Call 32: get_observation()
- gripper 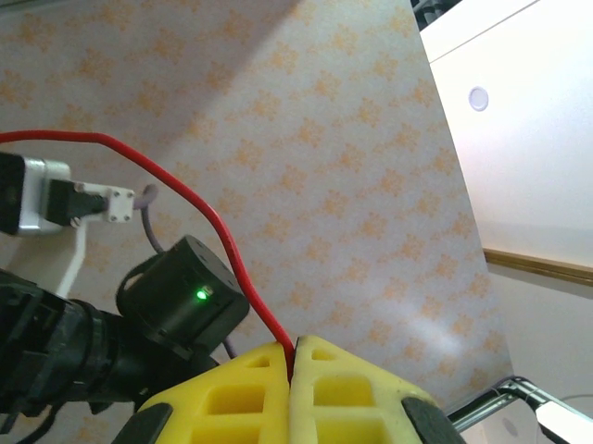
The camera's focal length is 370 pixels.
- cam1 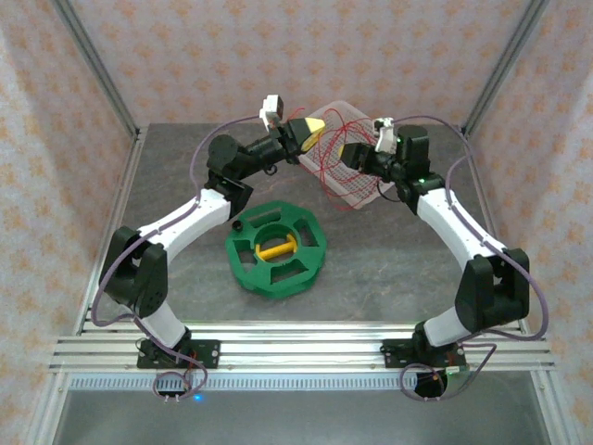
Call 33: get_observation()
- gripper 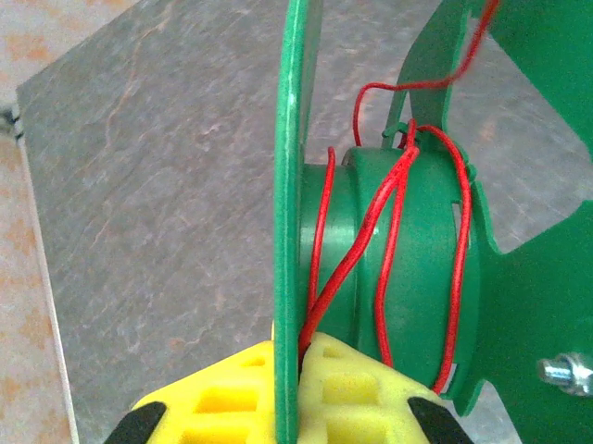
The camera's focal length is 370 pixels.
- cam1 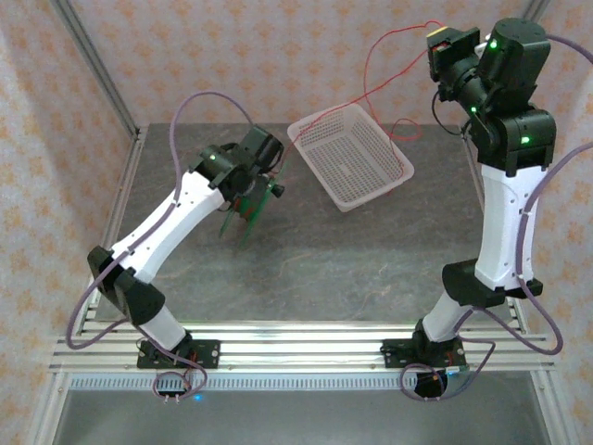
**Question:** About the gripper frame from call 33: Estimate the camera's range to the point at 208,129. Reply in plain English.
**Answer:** I'd say 16.3 in.

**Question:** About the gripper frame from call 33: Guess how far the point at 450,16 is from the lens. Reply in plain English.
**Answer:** Somewhere near 5.3 in.

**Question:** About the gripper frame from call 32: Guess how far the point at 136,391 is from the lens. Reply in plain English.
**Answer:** It's about 9.7 in away.

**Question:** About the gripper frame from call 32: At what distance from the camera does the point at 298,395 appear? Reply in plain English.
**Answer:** Looks like 2.6 in.

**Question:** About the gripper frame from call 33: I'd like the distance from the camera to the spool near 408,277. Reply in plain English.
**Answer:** The camera is 4.5 in from the spool near 408,277.

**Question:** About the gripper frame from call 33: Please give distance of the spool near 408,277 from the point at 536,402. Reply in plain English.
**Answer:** I'd say 1.7 in.

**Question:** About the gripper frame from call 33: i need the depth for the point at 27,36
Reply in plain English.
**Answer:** Depth: 18.6 in.

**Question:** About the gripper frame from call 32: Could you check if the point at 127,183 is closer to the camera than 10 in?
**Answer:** no

